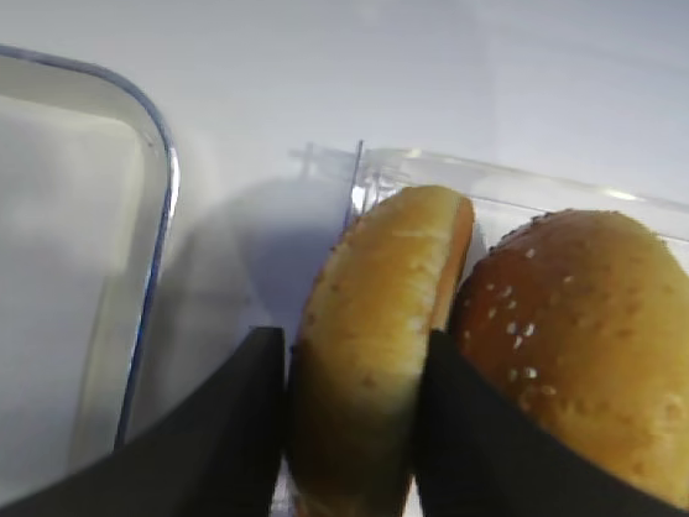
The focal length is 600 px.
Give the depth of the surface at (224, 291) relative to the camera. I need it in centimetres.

20.0 cm.

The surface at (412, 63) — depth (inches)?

7.9 in.

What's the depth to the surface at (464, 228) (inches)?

5.1 in.

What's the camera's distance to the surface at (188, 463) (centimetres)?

7.2 cm.

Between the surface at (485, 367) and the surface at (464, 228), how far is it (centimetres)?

3.0 cm.

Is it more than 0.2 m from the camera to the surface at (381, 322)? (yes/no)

No.

